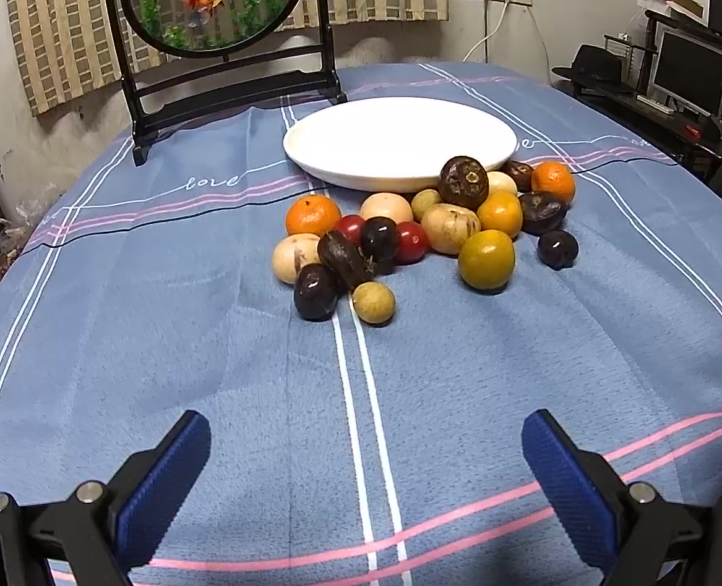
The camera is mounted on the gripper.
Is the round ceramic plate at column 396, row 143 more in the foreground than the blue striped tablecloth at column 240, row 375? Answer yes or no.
no

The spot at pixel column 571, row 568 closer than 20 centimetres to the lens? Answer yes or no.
yes

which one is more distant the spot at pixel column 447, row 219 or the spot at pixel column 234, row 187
The spot at pixel column 234, row 187 is deeper.

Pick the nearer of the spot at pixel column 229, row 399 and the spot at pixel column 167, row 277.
The spot at pixel column 229, row 399 is nearer the lens.

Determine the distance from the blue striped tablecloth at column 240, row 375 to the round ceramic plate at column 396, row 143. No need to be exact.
About 33 centimetres apart.

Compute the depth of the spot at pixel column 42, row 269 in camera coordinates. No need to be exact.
It's about 30 centimetres away.

